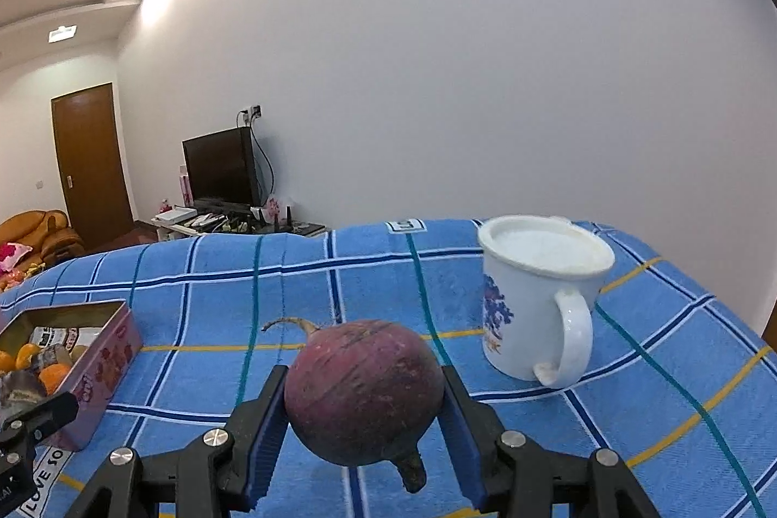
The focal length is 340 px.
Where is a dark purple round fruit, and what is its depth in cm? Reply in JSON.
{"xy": [365, 387], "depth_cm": 9.0}
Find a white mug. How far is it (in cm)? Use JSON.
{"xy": [546, 267], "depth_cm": 17.9}
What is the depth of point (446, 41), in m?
0.91
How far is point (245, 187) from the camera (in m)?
1.70
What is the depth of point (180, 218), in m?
1.99
